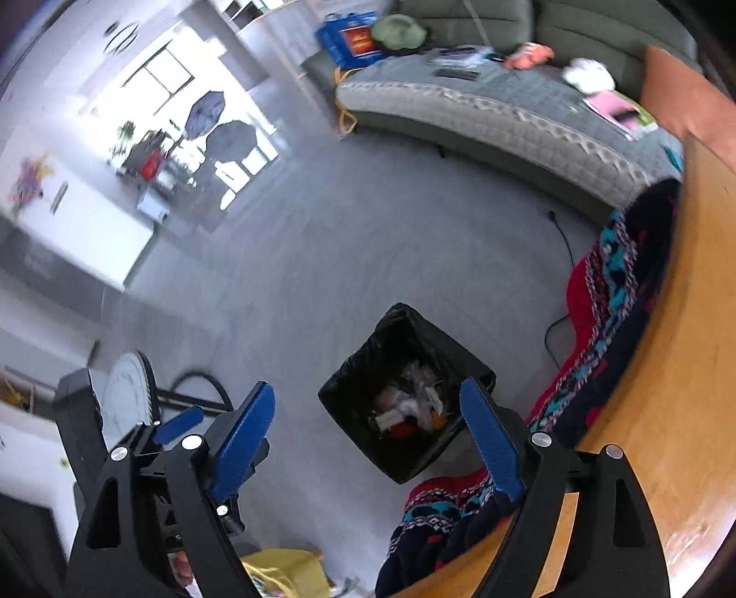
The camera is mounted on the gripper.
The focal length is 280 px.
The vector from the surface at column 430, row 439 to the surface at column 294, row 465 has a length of 51.2 cm.
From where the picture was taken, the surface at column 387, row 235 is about 112.3 cm away.
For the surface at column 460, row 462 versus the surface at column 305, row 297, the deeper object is the surface at column 305, row 297.
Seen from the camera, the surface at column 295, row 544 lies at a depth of 75.9 cm.
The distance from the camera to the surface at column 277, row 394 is 102.8 cm.
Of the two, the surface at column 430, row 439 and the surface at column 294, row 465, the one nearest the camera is the surface at column 430, row 439.
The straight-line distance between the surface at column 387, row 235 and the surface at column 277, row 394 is 77.1 cm.
